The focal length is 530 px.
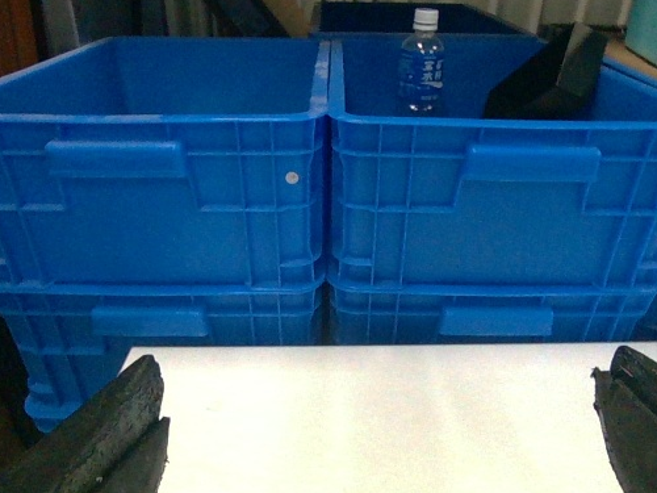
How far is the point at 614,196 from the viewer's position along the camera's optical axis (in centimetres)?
43.2

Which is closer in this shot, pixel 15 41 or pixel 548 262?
pixel 548 262

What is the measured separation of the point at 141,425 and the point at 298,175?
1.121 feet

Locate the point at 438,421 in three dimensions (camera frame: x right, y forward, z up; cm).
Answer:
(8.6, 41.1, -13.7)

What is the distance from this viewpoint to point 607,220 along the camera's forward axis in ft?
1.457

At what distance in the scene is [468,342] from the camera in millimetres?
506

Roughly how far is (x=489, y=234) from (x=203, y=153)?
244 mm

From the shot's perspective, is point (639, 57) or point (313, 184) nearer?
point (313, 184)

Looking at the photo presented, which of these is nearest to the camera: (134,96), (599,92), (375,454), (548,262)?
(375,454)

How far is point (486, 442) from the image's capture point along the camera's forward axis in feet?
1.289

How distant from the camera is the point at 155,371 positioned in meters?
0.101

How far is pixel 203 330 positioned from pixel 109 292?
0.285 feet

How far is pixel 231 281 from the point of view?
47.0cm

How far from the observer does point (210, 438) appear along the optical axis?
398 mm

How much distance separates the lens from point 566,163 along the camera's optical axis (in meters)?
0.403

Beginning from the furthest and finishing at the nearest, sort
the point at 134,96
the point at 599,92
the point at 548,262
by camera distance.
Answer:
the point at 134,96, the point at 599,92, the point at 548,262

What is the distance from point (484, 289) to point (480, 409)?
0.108 m

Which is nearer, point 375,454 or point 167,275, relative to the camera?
point 375,454

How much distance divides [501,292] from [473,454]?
0.151 meters

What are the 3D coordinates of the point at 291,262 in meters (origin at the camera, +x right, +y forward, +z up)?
(-0.032, 0.461, -0.014)

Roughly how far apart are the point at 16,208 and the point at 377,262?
0.300 meters

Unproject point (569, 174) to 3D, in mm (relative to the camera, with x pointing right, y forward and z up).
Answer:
(187, 408, 56)

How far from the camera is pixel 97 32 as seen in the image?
84.9cm
